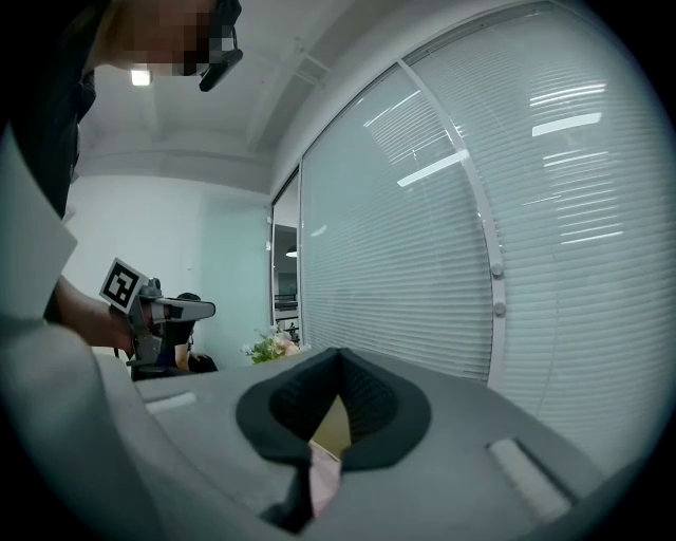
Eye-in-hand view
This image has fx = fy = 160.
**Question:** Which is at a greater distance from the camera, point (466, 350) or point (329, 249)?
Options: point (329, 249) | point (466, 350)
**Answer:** point (329, 249)

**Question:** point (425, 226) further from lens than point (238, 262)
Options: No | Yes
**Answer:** No

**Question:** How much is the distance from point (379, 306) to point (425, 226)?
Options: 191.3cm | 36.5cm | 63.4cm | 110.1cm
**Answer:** 36.5cm

